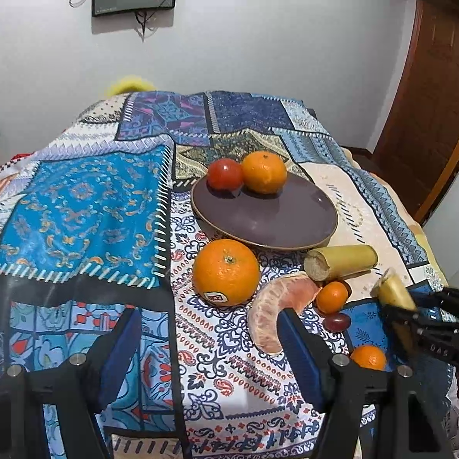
If each object's y is its pixel distance from the top edge of the image, which is nearer zero, the large orange at 226,272 or the mandarin at 264,171? the mandarin
If the tomato at 225,173 were put where the large orange at 226,272 is and the large orange at 226,272 where the tomato at 225,173 is, would the large orange at 226,272 be moving toward the camera? no
Consider two claims. First: the mandarin at 264,171 is farther from the lens than the large orange at 226,272. Second: the large orange at 226,272 is farther from the lens than the mandarin at 264,171. Which one is correct, the first claim or the second claim? the first claim
Viewed upside down, would the peeled pomelo segment look higher in the photo than the tomato at 225,173? yes
